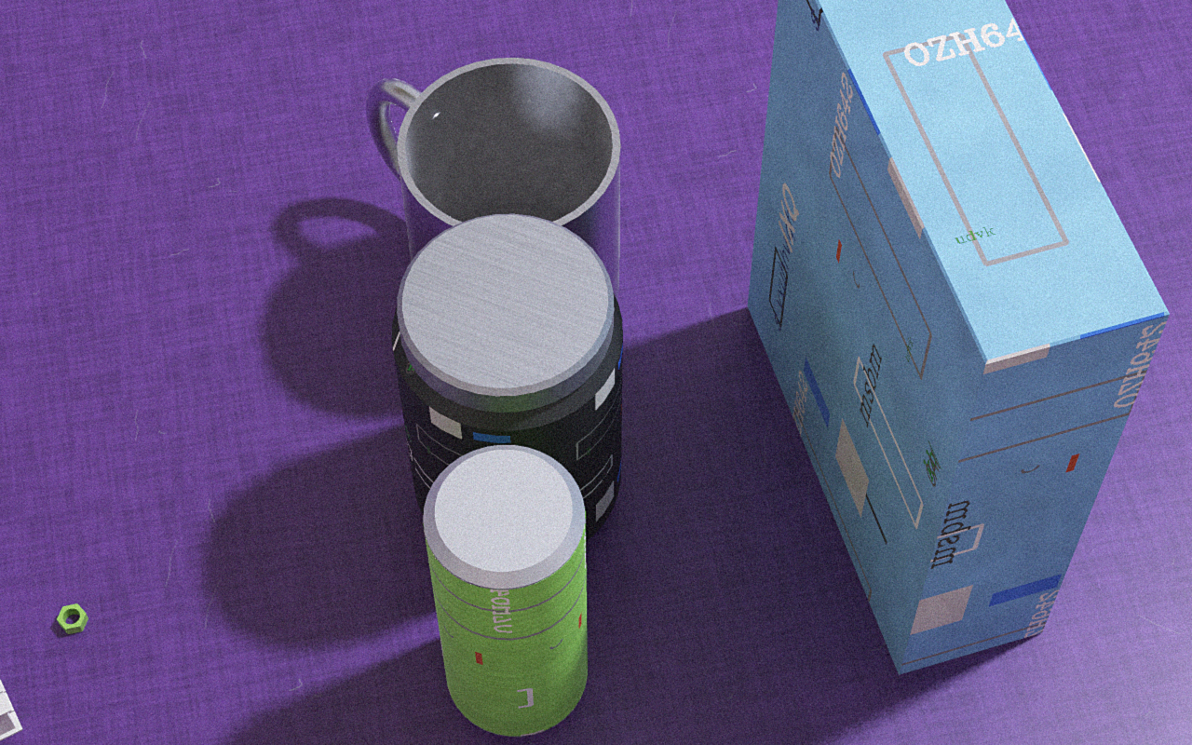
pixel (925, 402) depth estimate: 71.9 centimeters
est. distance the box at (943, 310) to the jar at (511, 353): 16.0 centimeters
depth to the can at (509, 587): 71.9 centimeters
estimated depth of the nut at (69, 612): 85.5 centimeters
